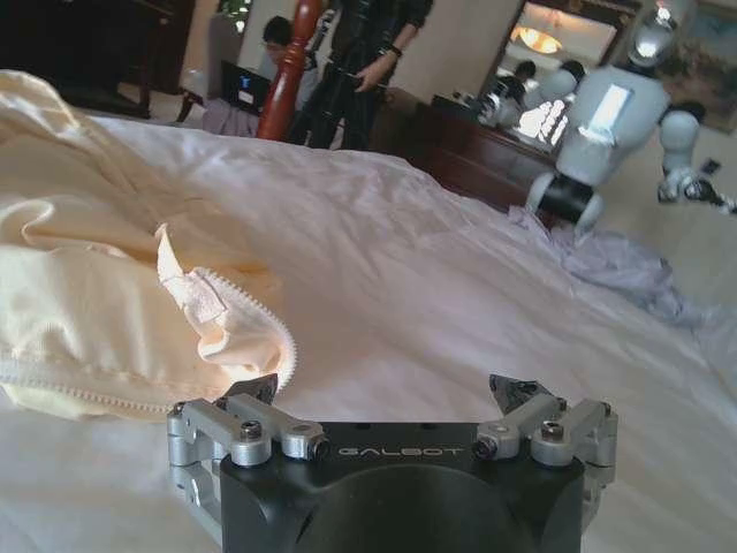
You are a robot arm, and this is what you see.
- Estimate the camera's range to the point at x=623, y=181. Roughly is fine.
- 10 feet.
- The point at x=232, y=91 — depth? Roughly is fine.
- 9 feet.
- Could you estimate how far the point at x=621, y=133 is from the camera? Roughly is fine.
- 5 feet.
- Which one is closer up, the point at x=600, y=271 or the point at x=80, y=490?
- The point at x=80, y=490.
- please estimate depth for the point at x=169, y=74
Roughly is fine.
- 15 feet.
